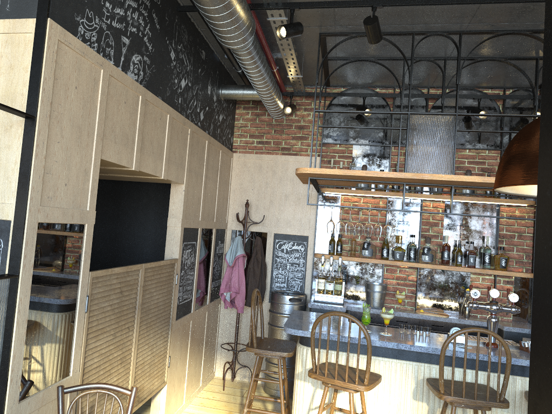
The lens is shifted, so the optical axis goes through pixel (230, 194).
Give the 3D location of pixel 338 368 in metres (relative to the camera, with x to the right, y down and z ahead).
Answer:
(0.76, 1.23, 3.35)

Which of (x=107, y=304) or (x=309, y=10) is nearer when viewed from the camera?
(x=107, y=304)

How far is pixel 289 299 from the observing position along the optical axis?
16.2 feet

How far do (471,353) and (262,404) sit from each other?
215 centimetres

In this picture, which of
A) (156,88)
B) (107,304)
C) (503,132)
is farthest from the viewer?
(503,132)

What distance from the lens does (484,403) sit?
9.49 ft

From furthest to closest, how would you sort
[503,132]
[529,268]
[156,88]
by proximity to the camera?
[529,268] > [503,132] > [156,88]

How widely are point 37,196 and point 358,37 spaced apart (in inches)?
114

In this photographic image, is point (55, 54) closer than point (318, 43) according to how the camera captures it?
Yes

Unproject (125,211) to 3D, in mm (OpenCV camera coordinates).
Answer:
(-1133, 175, 5100)

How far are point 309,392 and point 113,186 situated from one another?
9.56 feet

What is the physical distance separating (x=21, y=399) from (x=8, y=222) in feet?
2.50

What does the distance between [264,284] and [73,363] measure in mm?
2948

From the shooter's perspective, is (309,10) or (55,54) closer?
(55,54)

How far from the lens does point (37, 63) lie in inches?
79.7

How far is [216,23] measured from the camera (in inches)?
112

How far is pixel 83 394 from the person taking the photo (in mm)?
2186

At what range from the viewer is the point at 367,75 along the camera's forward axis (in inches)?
190

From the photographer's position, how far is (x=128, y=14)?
278 cm

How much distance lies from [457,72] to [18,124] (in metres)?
3.15

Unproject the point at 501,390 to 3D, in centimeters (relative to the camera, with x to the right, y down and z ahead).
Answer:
(168, 122, 295)

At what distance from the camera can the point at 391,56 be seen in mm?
4277

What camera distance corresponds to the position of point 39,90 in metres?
2.02
